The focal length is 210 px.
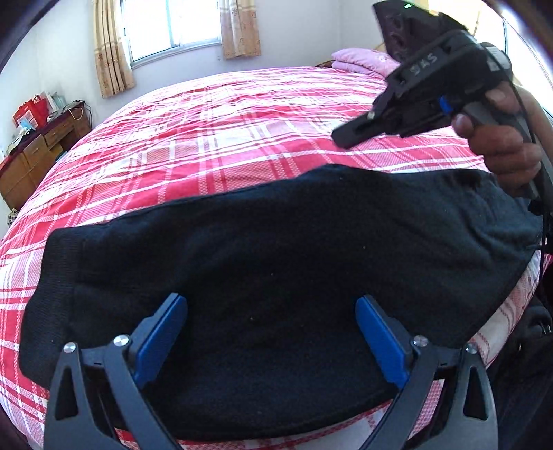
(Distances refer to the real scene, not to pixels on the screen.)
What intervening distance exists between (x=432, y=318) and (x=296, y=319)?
0.283ft

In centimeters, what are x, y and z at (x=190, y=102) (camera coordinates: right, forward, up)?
(-20.4, 44.1, 34.5)

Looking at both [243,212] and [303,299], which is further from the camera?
[243,212]

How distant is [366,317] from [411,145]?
28.0 centimetres

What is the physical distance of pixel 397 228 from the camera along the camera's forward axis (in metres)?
0.132

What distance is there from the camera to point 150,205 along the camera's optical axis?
0.531 feet

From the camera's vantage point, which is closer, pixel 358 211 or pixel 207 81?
pixel 358 211

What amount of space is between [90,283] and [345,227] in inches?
6.93

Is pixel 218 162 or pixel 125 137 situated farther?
pixel 125 137

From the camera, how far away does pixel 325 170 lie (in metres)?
0.150

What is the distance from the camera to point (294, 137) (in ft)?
0.779

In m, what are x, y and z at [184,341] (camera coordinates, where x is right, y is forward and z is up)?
(-0.044, 0.093, -0.054)

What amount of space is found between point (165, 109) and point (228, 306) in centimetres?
55.7

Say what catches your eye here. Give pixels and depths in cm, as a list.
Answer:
- bed (263, 138): 23.8 cm

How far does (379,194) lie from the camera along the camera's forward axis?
0.462 feet

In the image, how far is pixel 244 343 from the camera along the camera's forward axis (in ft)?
0.308

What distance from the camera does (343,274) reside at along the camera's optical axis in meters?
0.112

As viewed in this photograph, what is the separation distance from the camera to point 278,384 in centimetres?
8.1
